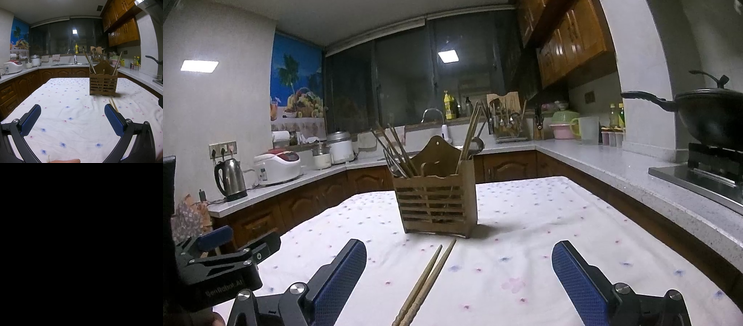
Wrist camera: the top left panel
### How far is the loose chopsticks near (114,103) from me, looking through this camera? Report lengths in inches. A rough figure will do. Tell me briefly.
The camera sees the loose chopsticks near (114,103) at a depth of 12 inches.

### How far is the holder near (103,84) from me, looking through this camera? Report lengths in inches. A rough figure will do. Tell me briefly.
The camera sees the holder near (103,84) at a depth of 15 inches.

### How far is the spot at (82,122) from me, looking through this camera? Report lengths in inches. A rough figure will do. Tell me briefly.
The camera sees the spot at (82,122) at a depth of 9 inches.

### How far is the spot at (33,90) from me, looking through this camera? Report lengths in inches. A rough figure will do. Tell me briefly.
The camera sees the spot at (33,90) at a depth of 49 inches.

### How far is the spot at (39,23) from me, looking through this camera? Report lengths in inches. A rough figure will do. Tell me briefly.
The camera sees the spot at (39,23) at a depth of 65 inches.

### How far is the spot at (27,125) from me, looking through this camera? Report lengths in inches. A rough figure will do. Tell me briefly.
The camera sees the spot at (27,125) at a depth of 2 inches.

### Give me the range from the camera to the spot at (100,65). Report lengths in inches. A rough figure will do. Tell me briefly.
Measured from the camera, the spot at (100,65) is 16 inches away.

